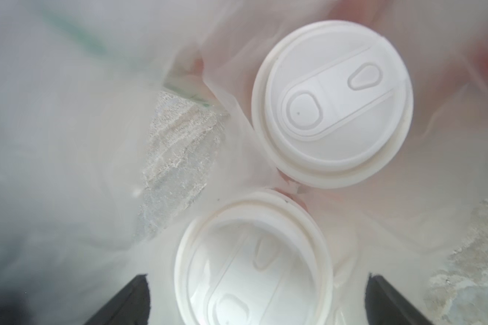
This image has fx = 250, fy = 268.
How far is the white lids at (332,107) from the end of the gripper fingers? 0.092 metres
